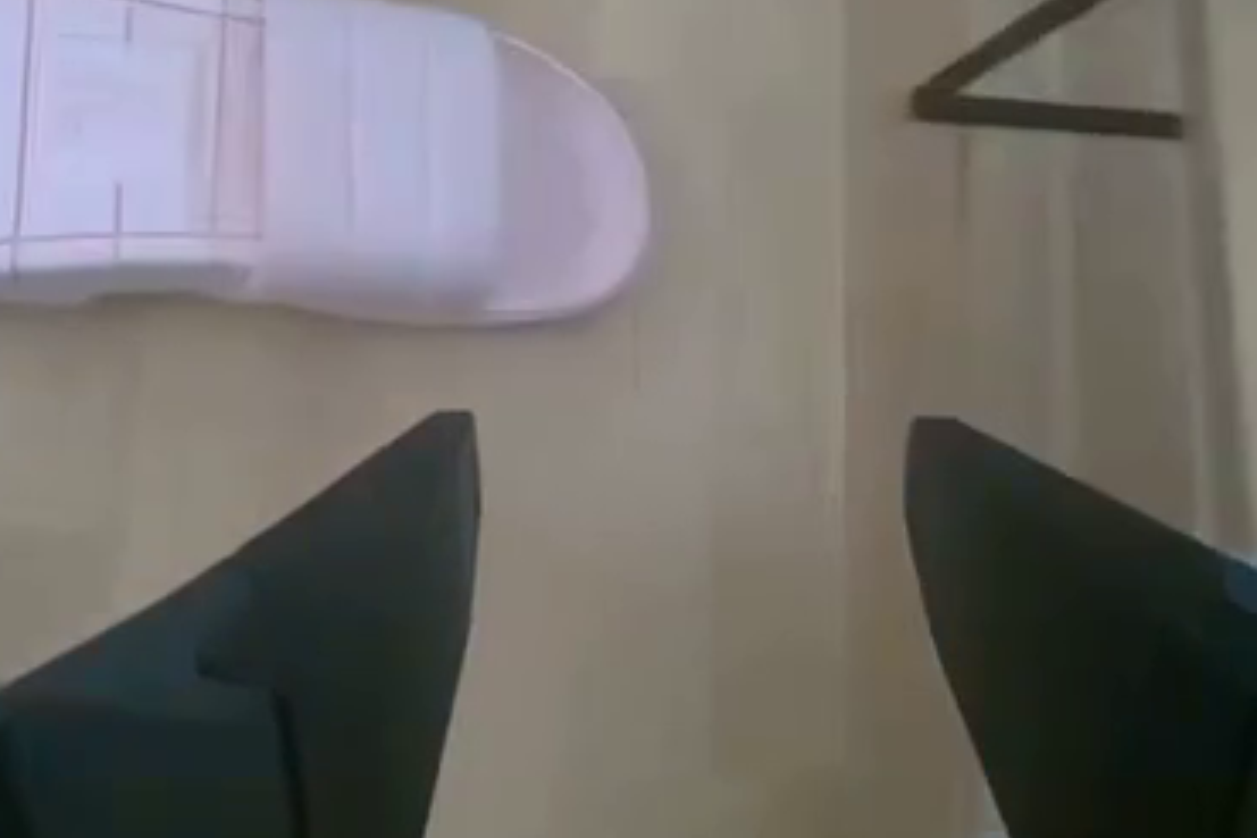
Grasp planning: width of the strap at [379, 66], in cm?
About 6.7 centimetres.

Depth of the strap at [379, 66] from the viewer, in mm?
About 313 millimetres.

